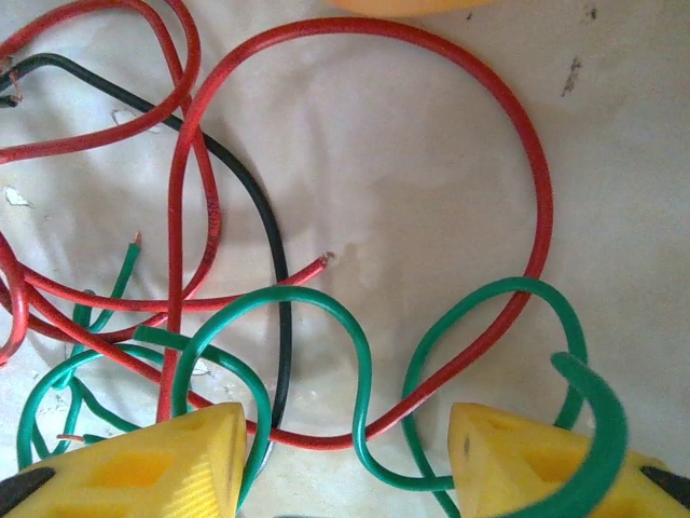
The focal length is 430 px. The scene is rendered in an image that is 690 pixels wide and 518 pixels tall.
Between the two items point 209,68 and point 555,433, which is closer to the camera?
point 555,433

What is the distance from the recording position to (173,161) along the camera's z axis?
110 mm

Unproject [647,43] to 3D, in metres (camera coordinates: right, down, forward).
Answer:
(0.060, -0.043, 0.083)

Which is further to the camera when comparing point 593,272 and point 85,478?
point 593,272

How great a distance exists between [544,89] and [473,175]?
23 mm

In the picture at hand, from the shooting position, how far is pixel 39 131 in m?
0.130

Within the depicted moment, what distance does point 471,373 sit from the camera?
0.101 meters

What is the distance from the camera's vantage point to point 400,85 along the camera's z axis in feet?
0.320

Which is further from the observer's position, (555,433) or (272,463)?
(272,463)

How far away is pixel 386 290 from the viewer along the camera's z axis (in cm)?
10.5

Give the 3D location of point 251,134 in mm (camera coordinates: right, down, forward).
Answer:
(-24, -34, 110)

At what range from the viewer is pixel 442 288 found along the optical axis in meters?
0.101

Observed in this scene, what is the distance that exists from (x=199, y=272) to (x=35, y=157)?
0.068 metres

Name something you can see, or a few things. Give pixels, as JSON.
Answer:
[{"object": "black strand", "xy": [270, 227]}]

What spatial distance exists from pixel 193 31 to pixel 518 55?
0.262 feet

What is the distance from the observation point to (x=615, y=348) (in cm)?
9.1

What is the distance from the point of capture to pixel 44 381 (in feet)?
0.436
